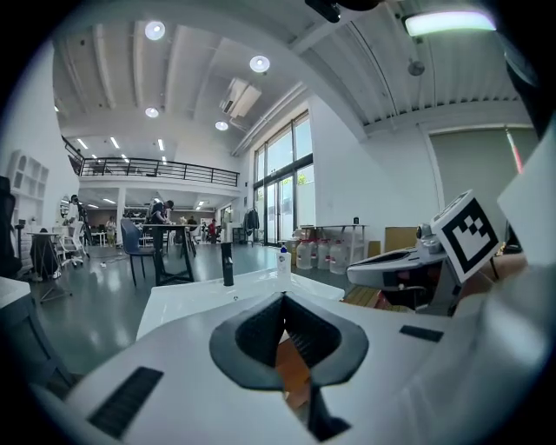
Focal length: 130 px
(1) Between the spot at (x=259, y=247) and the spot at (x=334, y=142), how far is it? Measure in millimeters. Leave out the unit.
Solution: 3878
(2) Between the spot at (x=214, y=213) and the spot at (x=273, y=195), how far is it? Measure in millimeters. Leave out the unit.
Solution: 3875
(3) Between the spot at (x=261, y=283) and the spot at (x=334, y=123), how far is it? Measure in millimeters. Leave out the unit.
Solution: 3402
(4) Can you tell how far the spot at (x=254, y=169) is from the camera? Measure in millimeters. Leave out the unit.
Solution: 5580
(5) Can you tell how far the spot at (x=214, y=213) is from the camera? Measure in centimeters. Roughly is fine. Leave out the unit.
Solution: 662
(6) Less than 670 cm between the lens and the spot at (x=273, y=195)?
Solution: yes
